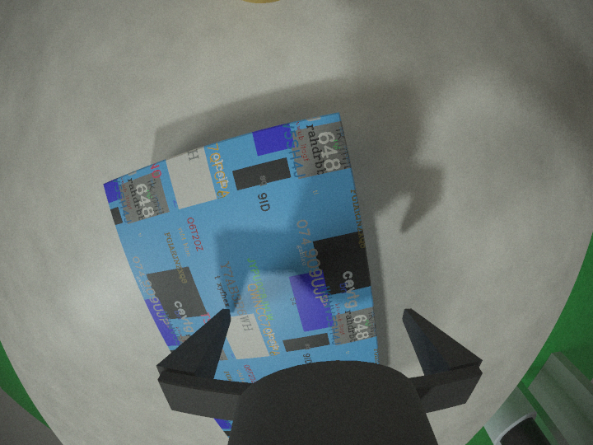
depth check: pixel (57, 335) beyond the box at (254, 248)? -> Yes
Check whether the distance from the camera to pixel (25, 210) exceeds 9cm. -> Yes
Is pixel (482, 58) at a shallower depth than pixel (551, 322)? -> Yes
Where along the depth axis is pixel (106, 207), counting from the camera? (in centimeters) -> 18cm
